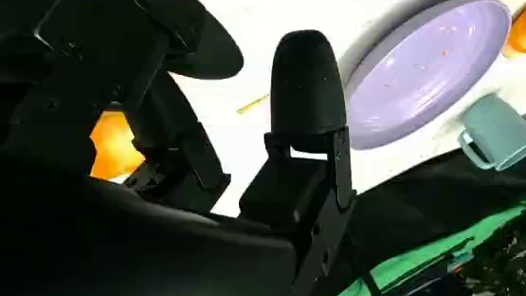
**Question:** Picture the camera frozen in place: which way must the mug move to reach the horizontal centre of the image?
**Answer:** Left.

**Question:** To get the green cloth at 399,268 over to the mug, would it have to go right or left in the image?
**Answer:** Right.

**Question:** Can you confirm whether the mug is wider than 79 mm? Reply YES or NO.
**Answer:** YES.

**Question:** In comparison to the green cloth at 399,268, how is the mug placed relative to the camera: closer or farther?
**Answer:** Closer.

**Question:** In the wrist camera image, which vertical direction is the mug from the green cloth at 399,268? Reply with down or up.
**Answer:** Up.

